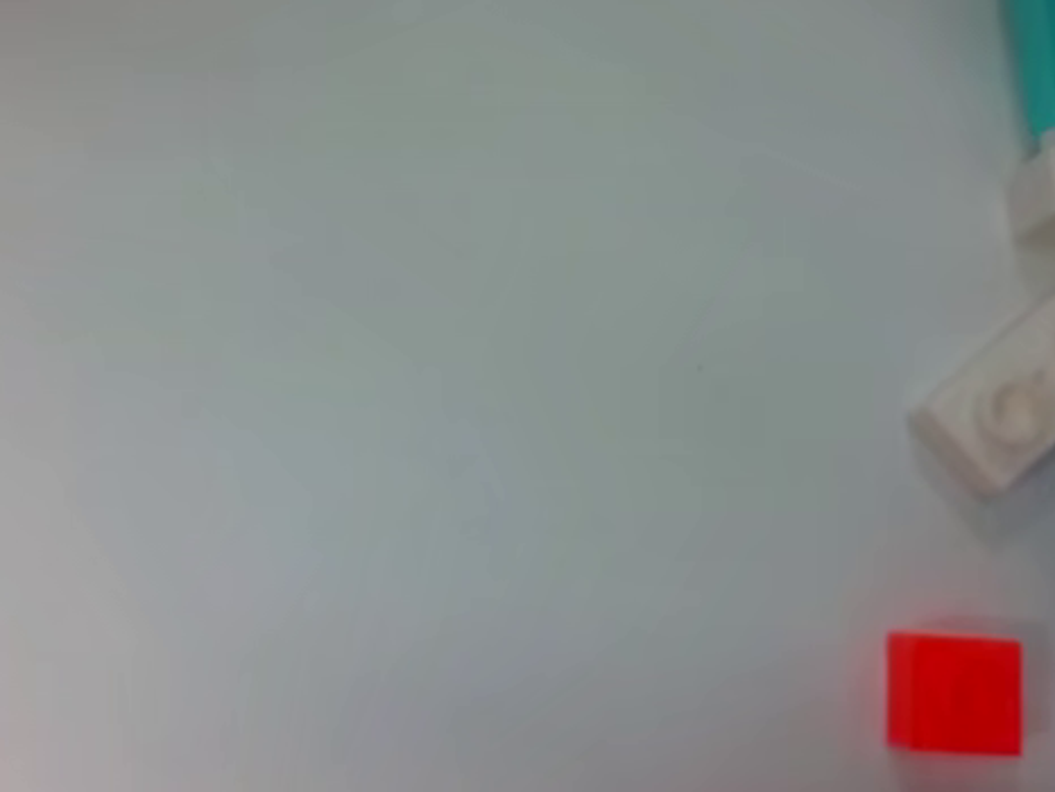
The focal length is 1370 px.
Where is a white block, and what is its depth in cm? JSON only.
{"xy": [1042, 376], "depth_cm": 19.7}
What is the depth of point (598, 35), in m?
0.21
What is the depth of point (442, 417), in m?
0.20
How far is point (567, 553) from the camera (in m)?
0.20
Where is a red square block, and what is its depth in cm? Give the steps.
Position in the image: (956, 686)
Edge pixels: (955, 636), (955, 752)
Size in pixels = 752 - 636 = 116 px
Physical size: about 1.5 cm
Depth = focal length * physical size / size in pixels = 1370 * 1.5 / 116 = 17.7 cm
